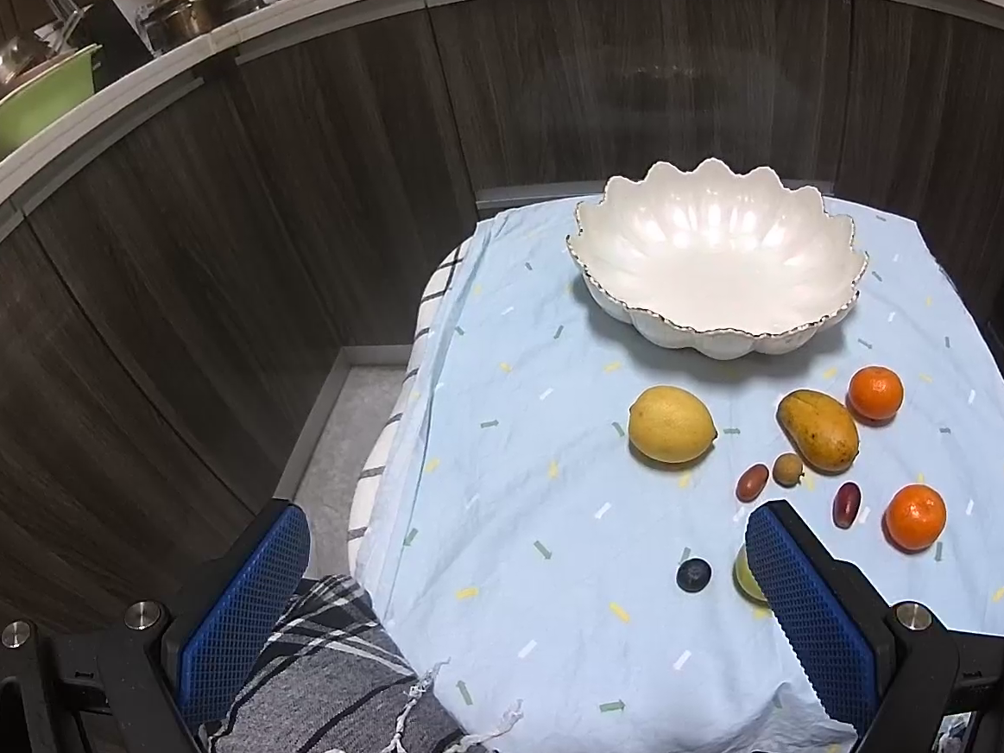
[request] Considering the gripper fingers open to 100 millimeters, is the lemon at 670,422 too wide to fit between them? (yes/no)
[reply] No
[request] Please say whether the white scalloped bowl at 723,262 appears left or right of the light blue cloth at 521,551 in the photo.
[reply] right
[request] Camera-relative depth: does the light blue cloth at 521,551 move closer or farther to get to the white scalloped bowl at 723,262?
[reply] farther
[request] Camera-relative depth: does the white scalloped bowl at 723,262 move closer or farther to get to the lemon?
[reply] closer
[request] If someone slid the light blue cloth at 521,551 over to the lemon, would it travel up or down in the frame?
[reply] up
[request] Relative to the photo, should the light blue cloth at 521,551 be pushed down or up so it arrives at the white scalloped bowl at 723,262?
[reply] up
